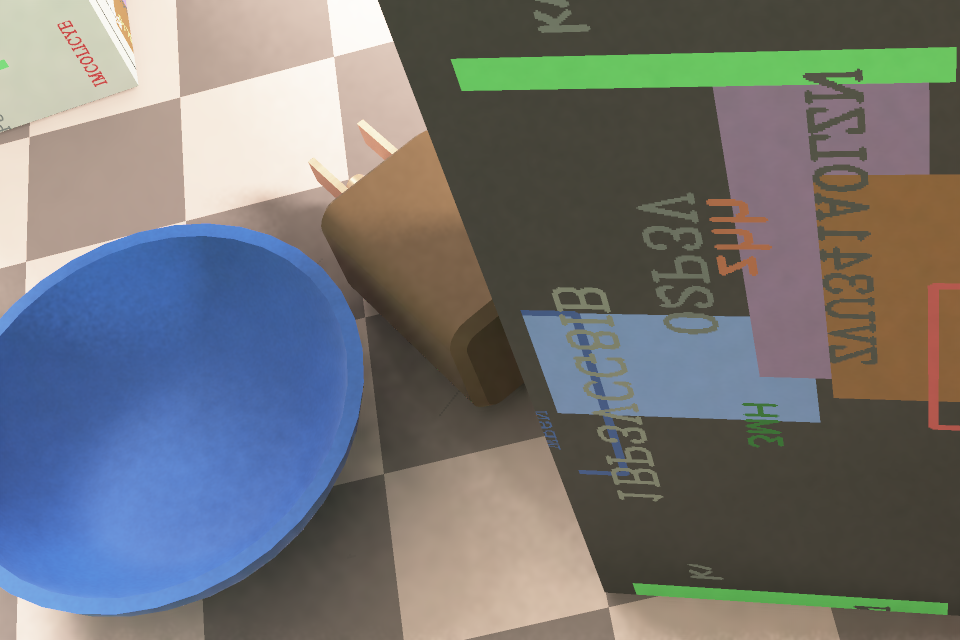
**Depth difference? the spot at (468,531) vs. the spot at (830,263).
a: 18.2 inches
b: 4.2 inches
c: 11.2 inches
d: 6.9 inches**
b

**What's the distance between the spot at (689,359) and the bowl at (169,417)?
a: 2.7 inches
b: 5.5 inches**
b

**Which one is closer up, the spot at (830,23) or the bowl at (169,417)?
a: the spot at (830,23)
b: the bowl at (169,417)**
a

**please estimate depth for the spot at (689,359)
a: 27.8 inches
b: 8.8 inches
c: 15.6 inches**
b

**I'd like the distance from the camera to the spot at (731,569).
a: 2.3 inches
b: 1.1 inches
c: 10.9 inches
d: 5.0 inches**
c

